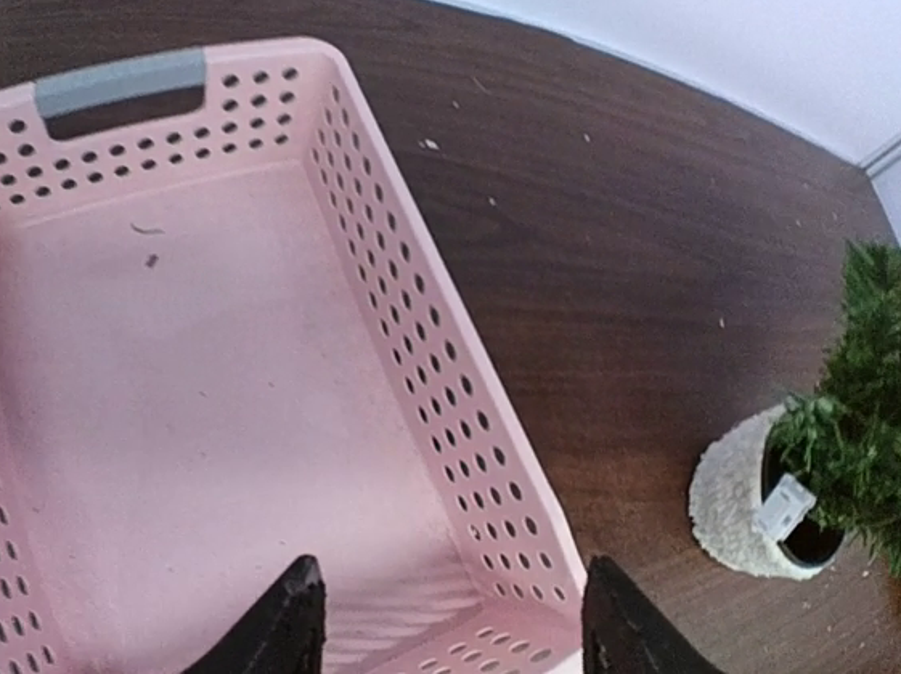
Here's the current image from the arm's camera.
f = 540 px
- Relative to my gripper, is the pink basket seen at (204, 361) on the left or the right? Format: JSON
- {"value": "left"}
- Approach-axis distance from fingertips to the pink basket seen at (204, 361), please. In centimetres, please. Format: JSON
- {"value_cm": 14.2}
